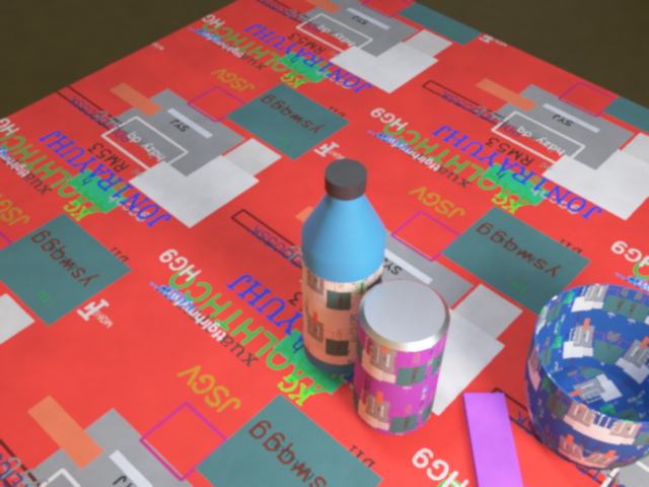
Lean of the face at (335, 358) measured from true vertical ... 0 deg
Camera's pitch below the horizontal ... 47 deg
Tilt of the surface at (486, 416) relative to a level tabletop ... 0 deg
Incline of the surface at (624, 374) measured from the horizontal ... 69 deg
